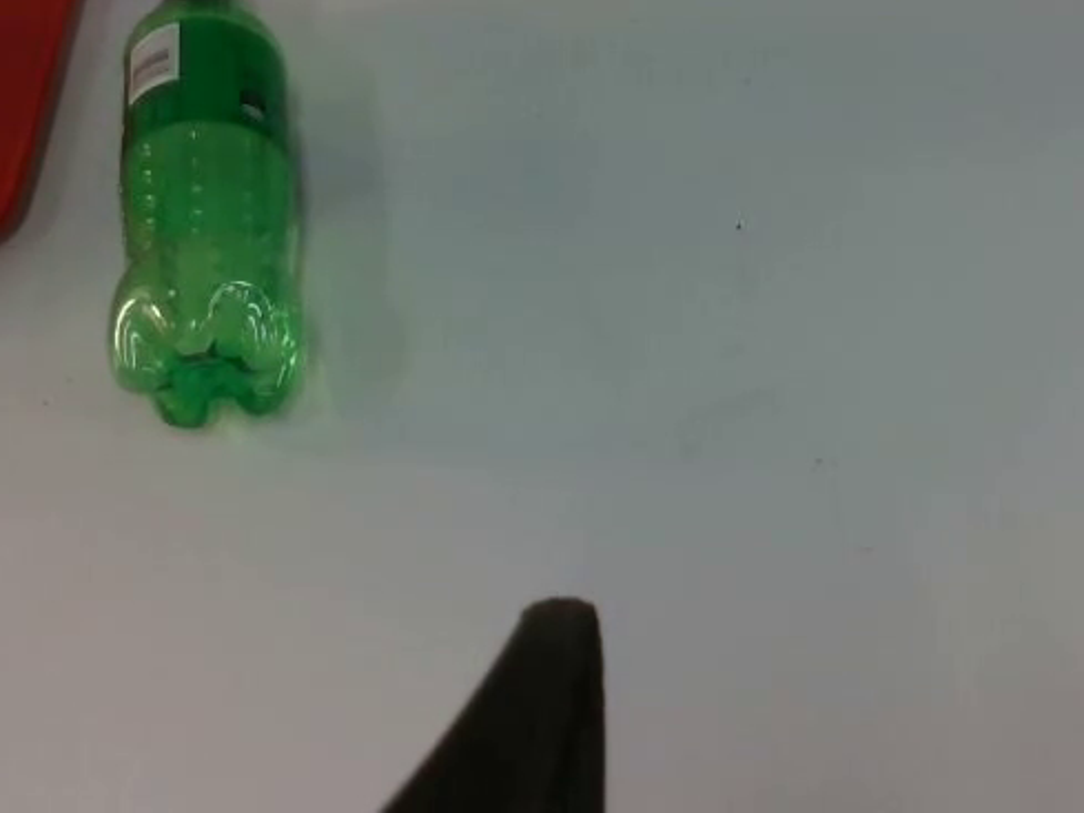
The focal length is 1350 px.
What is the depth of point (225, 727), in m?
0.401
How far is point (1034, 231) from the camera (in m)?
0.531
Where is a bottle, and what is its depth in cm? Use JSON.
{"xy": [205, 331], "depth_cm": 43.7}
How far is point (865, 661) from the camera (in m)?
0.415
